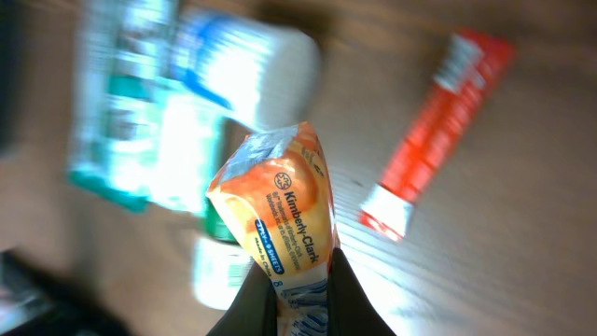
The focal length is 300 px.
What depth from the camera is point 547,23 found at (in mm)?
188

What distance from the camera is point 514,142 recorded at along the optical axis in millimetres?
201

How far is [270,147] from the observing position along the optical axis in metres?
0.084

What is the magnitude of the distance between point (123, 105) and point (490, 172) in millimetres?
354

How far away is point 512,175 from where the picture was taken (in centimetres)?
20.3

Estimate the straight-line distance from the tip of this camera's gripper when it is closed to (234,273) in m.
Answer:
0.154

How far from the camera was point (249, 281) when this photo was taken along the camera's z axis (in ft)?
0.238

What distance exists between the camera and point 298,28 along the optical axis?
10.17 inches

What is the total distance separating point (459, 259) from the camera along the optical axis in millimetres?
222

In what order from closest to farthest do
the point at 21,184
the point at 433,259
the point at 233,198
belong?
1. the point at 233,198
2. the point at 433,259
3. the point at 21,184

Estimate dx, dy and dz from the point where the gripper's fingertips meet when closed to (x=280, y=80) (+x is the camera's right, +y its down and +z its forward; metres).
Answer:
(-0.011, -0.094, 0.115)

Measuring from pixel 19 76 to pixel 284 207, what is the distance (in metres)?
0.572

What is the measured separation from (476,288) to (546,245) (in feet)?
0.177

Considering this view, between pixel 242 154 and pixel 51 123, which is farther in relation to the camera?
pixel 51 123

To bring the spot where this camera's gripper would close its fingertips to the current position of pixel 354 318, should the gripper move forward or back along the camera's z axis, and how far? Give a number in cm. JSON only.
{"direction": "back", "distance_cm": 3.6}

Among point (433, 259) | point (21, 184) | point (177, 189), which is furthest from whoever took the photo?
point (21, 184)

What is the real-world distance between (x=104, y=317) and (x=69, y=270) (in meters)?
0.098

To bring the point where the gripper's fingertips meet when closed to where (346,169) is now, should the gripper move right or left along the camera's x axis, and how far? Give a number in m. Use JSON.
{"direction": "right", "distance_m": 0.042}

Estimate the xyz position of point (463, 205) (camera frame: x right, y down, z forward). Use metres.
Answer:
(0.121, 0.028, 0.217)

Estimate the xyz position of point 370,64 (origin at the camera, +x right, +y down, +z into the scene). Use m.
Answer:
(0.059, -0.079, 0.236)

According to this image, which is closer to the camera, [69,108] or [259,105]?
[259,105]

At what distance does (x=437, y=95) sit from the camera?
0.210m

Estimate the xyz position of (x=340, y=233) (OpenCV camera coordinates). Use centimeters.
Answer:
(3.8, 5.7, 26.0)

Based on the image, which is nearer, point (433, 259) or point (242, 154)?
point (242, 154)

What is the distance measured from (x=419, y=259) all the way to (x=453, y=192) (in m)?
0.058

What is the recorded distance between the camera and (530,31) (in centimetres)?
19.2

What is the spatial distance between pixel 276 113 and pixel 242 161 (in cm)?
14.9
